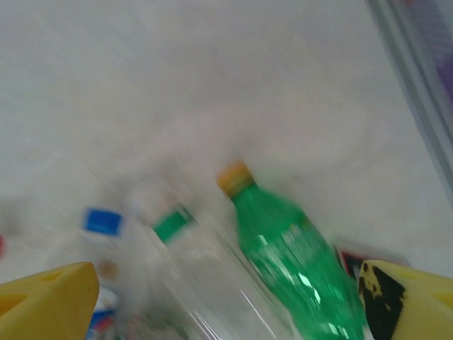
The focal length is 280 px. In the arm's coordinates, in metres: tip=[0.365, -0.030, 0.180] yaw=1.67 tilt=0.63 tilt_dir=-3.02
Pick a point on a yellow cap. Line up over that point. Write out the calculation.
Yellow cap: at (236, 176)
Where the gripper would land: (229, 240)
Offset right in the picture ≈ 0.006 m
Offset up in the picture ≈ 0.054 m
Picture right, in the arm's axes = (cos(yaw), sin(yaw)) = (cos(1.67), sin(1.67)) = (-0.099, 0.995)
Picture up, in the arm's axes = (-sin(yaw), cos(yaw)) = (-0.995, -0.099)
Move = offset right · picture right + offset up · picture up = 0.006 · (-0.099, 0.995) + 0.054 · (-0.995, -0.099) = (-0.054, 0.001) m
Target = tip + move = (0.365, -0.030) + (-0.054, 0.001) = (0.311, -0.029) m
Distance to move = √((-0.054)² + 0.001²) = 0.054 m
Lined up already (within 0.02 m)? 0.054 ≥ 0.02, so no
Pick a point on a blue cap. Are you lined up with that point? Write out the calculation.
Blue cap: at (104, 222)
Where the gripper would land: (229, 240)
Offset right in the picture ≈ -0.102 m
Offset up in the picture ≈ 0.017 m
Picture right, in the arm's axes = (cos(yaw), sin(yaw)) = (cos(1.67), sin(1.67)) = (-0.099, 0.995)
Picture up, in the arm's axes = (-sin(yaw), cos(yaw)) = (-0.995, -0.099)
Move = offset right · picture right + offset up · picture up = -0.102 · (-0.099, 0.995) + 0.017 · (-0.995, -0.099) = (-0.007, -0.103) m
Target = tip + move = (0.365, -0.030) + (-0.007, -0.103) = (0.358, -0.133) m
Distance to move = √((-0.007)² + (-0.103)²) = 0.103 m
Lined up (within 0.02 m)? 0.103 ≥ 0.02, so no
